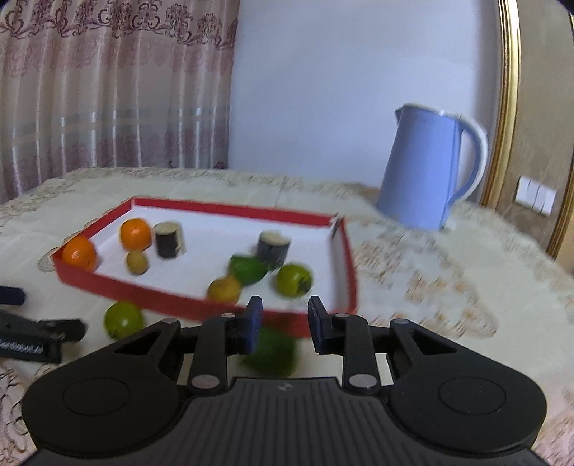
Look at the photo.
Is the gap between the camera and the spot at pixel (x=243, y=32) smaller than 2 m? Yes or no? Yes.
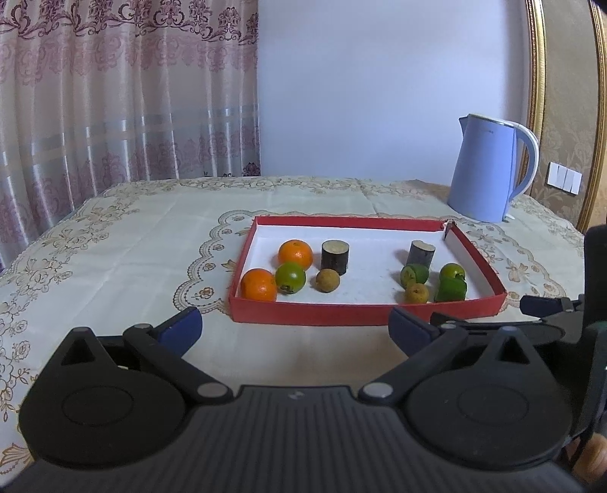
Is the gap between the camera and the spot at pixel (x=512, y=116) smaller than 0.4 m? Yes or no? No.
